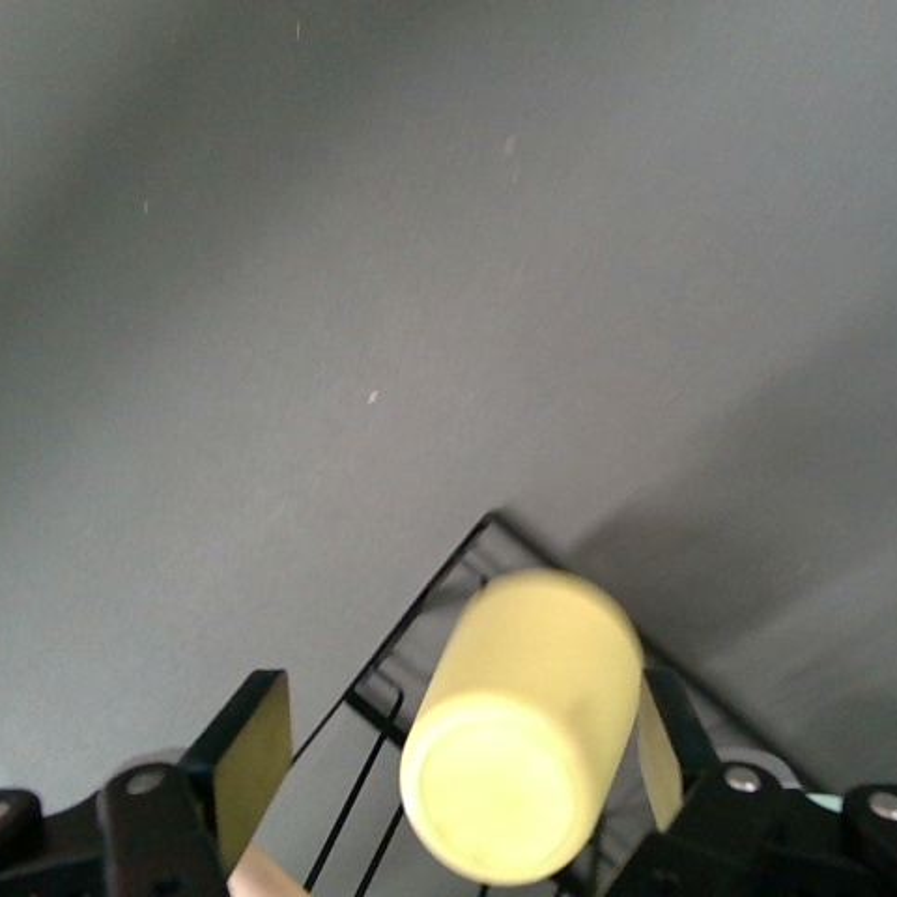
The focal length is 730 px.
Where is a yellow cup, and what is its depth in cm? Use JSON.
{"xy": [518, 737], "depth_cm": 19.0}
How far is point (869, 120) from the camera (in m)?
0.280
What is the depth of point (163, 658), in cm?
40.1
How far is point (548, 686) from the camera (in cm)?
20.3
